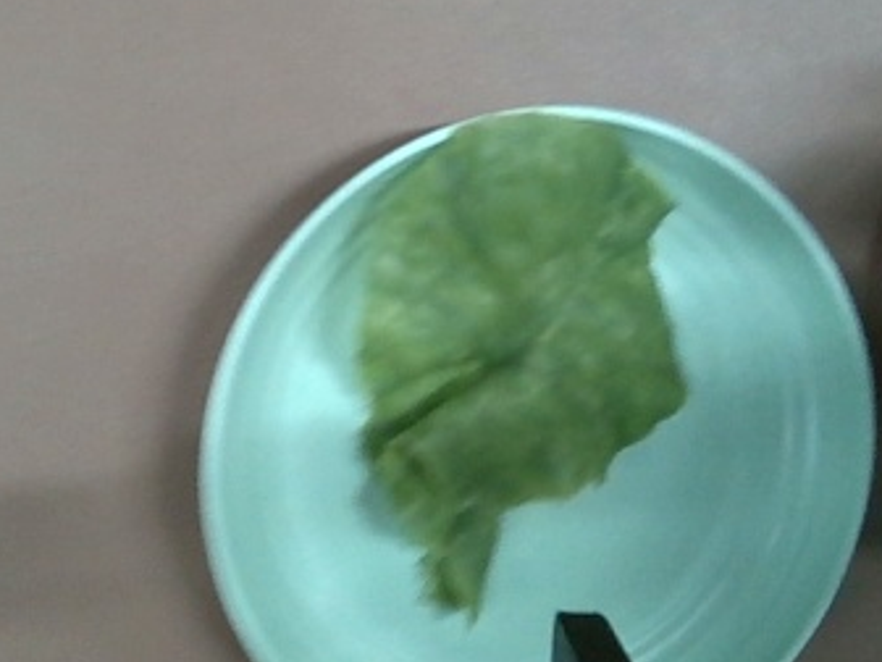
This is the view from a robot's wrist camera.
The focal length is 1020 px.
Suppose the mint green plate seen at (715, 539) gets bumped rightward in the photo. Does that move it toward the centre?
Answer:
no
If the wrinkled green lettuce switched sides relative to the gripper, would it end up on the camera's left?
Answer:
yes
